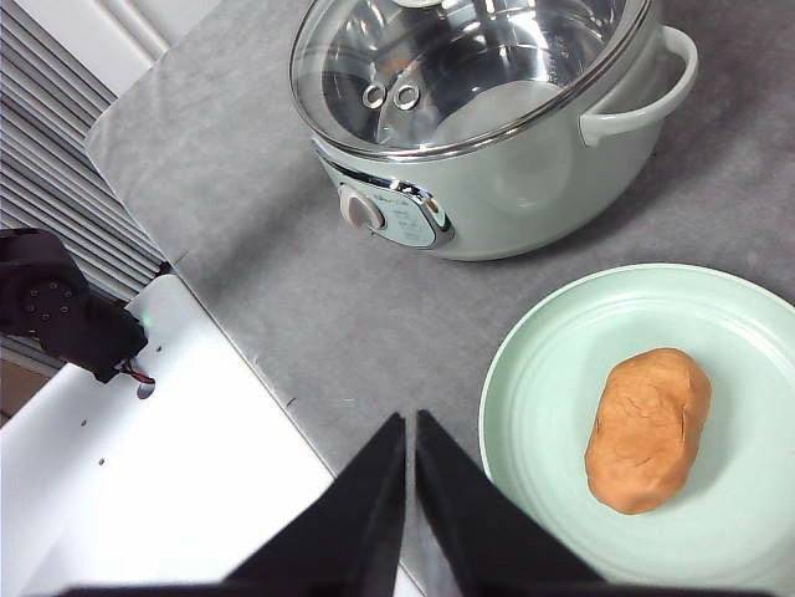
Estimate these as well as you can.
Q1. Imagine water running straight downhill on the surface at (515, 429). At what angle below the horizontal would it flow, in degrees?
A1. around 20 degrees

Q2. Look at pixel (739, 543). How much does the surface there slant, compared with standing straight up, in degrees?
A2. around 80 degrees

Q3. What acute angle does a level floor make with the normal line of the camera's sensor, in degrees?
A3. around 54 degrees

